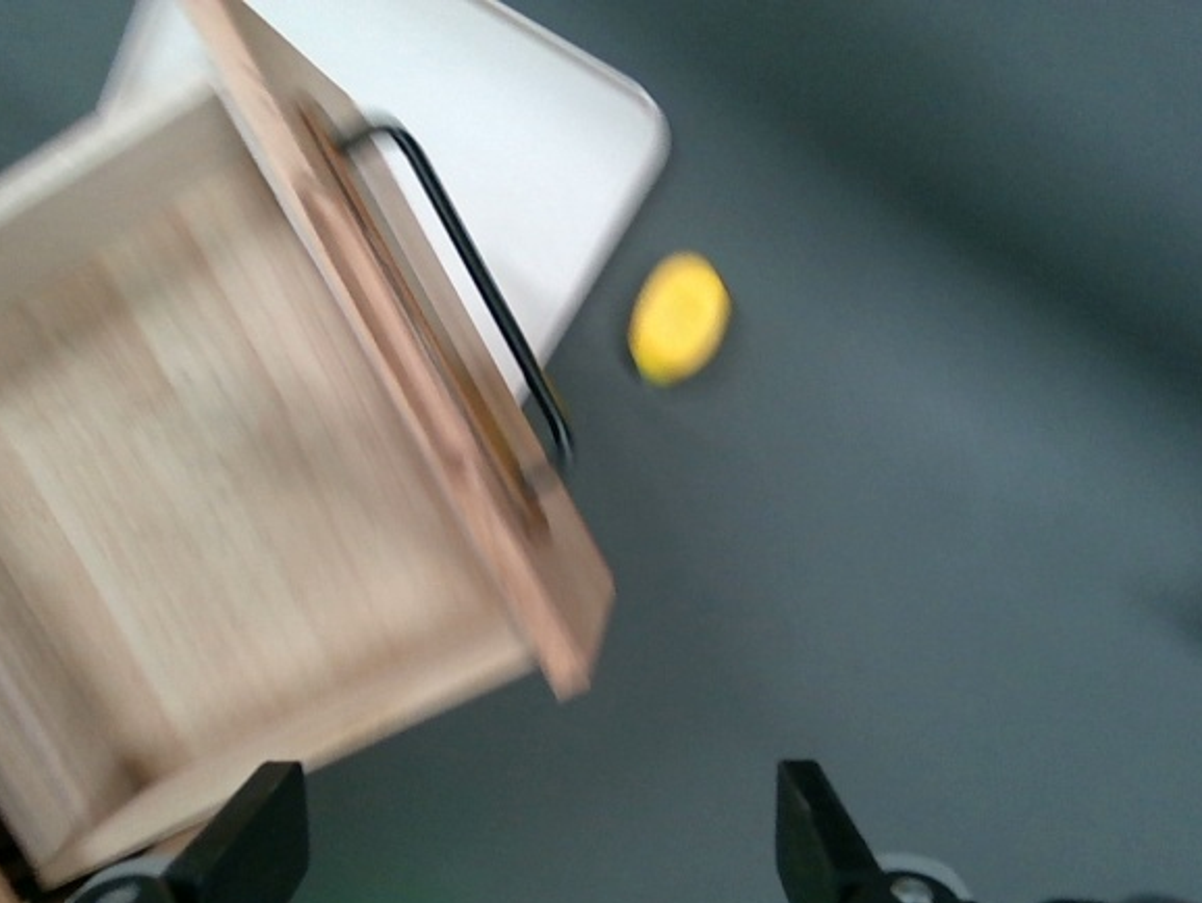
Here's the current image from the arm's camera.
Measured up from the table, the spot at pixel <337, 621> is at 25.3 cm.
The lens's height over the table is 59.5 cm.
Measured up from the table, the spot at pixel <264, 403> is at 25.5 cm.
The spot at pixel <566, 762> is 0.0 cm above the table.
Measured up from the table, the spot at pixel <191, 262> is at 25.8 cm.
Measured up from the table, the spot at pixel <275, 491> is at 25.3 cm.
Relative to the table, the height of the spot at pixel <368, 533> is 25.3 cm.
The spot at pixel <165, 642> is 25.5 cm above the table.
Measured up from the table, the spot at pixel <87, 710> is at 26.0 cm.
